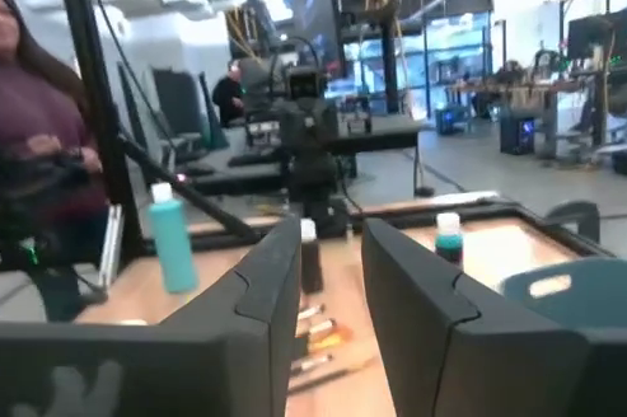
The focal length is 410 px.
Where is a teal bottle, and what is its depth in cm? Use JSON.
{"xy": [167, 218], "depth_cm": 58.6}
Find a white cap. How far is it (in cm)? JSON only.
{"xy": [162, 188], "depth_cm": 60.9}
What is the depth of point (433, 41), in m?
5.201
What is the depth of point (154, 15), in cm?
422.3
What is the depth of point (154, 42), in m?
4.308
